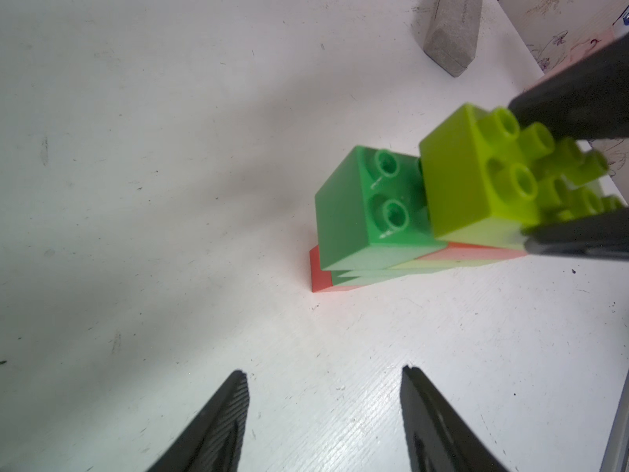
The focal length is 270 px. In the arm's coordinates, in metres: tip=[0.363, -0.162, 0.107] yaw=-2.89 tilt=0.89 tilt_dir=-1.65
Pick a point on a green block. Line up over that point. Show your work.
Green block: at (370, 205)
Where the gripper would land: (275, 361)
Error right in the picture: about 0.001 m
Error up in the picture: about 0.051 m
Picture right, in the arm's axes = (cos(yaw), sin(yaw)) = (cos(-2.89), sin(-2.89)) = (-0.969, -0.249)
Picture up, in the arm's axes = (-sin(yaw), cos(yaw)) = (0.249, -0.969)
Move = error right * picture right + error up * picture up = 0.001 * (-0.969, -0.249) + 0.051 * (0.249, -0.969) = (0.012, -0.050) m
Goal = tip + move = (0.363, -0.162) + (0.012, -0.050) = (0.375, -0.212) m
Length of the move = sqrt(0.012^2 + (-0.050)^2) = 0.051 m
Lined up already (within 0.02 m)? 0.051 >= 0.02, so no
